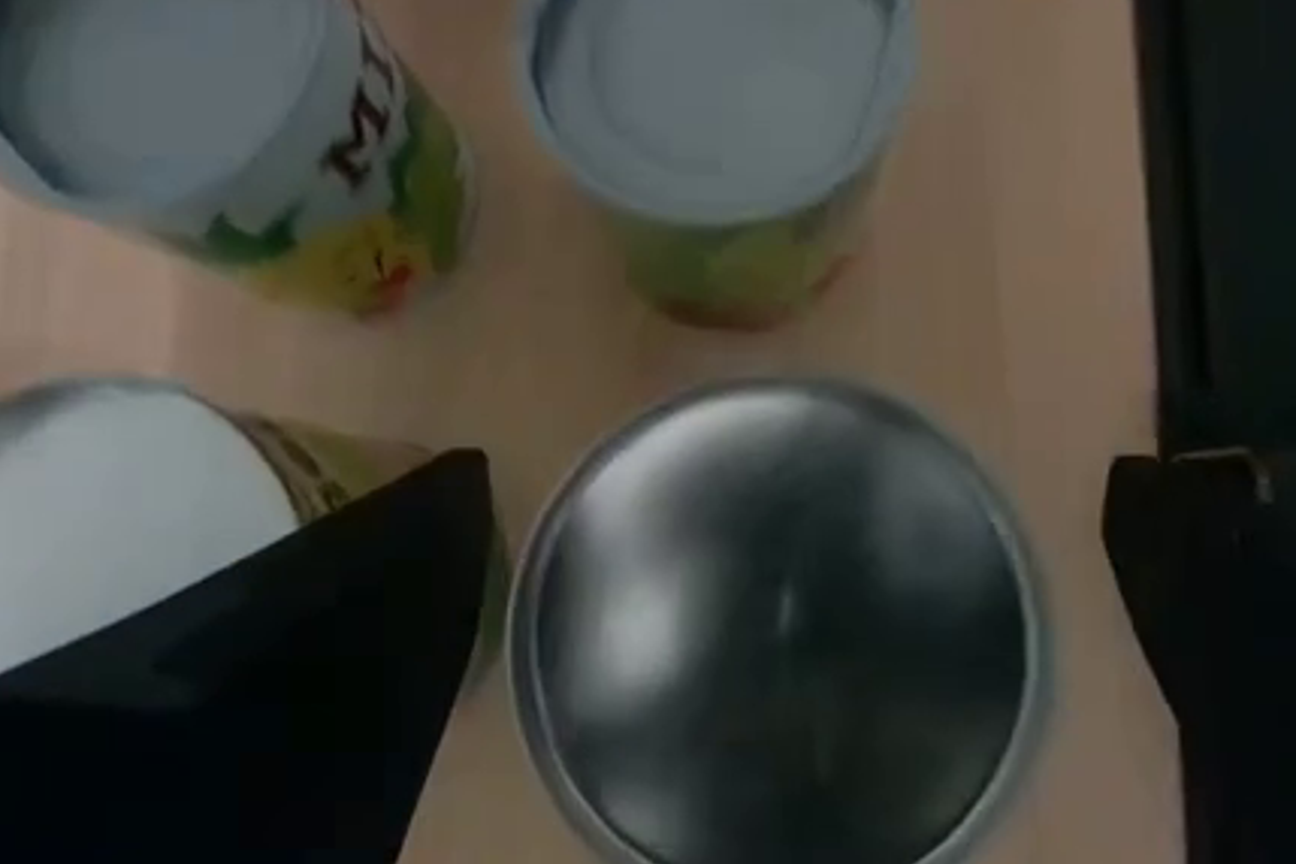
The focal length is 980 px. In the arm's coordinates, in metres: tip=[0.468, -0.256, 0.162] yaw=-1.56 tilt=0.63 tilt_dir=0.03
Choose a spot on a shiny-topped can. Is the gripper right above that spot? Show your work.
Shiny-topped can: pixel (777, 641)
Spot straight below the gripper: (810, 523)
Offset right in the picture ≈ -0.005 m
Offset up in the picture ≈ -0.015 m
Picture right, in the arm's axes = (cos(yaw), sin(yaw)) = (cos(-1.56), sin(-1.56)) = (0.011, -1.000)
Picture up, in the arm's axes = (-sin(yaw), cos(yaw)) = (1.000, 0.011)
Move = offset right × picture right + offset up × picture up = -0.005 × (0.011, -1.000) + (-0.015) × (1.000, 0.011) = (-0.015, 0.005) m
New position = tip + move = (0.468, -0.256) + (-0.015, 0.005) = (0.453, -0.251) m
Distance to move = √((-0.015)² + 0.005²) = 0.016 m
Lined up (within 0.02 m)? 0.016 < 0.02, so yes
